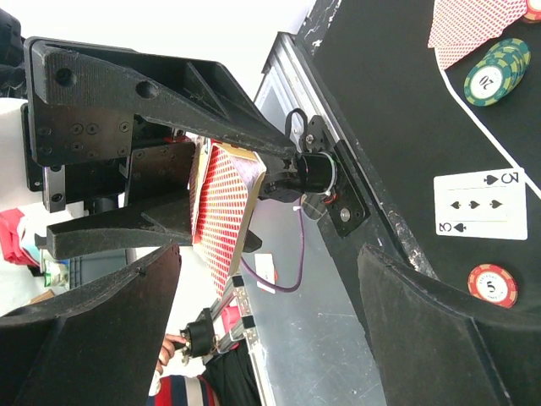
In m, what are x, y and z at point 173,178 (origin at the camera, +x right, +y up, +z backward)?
(-0.068, 0.019, -0.230)

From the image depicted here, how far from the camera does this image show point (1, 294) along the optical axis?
212.5 centimetres

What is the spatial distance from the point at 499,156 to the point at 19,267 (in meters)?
2.79

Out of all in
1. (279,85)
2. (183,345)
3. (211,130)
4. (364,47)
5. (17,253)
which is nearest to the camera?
(211,130)

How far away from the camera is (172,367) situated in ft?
3.49

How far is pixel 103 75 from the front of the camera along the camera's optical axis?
0.478ft

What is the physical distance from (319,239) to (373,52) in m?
0.29

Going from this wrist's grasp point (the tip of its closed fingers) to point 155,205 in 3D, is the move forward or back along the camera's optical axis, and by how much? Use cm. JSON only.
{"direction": "forward", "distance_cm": 6.8}

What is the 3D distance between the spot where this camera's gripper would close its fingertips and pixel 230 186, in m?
0.03

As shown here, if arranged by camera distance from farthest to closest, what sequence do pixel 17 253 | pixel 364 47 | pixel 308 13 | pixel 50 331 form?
pixel 17 253 > pixel 308 13 > pixel 364 47 > pixel 50 331

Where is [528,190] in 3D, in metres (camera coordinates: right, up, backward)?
(0.221, 0.013, -0.281)

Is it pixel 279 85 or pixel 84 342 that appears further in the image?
pixel 279 85

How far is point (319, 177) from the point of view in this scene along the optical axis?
1.580 ft

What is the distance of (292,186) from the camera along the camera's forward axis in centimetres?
44.4

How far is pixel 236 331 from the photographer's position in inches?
34.31

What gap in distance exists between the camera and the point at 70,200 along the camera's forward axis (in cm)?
19.4

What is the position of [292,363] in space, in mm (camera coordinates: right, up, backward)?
(42, -313, -660)

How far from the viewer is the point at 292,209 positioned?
0.63 m

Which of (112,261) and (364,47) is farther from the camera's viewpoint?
(112,261)

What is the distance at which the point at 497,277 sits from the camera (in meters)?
0.29

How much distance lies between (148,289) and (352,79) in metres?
0.44

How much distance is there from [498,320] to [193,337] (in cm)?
106.7

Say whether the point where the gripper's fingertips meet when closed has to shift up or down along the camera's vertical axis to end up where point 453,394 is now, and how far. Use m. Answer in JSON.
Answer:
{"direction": "down", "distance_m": 0.021}

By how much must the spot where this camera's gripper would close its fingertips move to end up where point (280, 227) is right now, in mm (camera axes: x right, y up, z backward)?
(21, -24, -531)

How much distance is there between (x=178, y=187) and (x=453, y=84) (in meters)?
0.29

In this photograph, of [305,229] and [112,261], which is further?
[112,261]

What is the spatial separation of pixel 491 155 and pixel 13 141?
36.5 centimetres
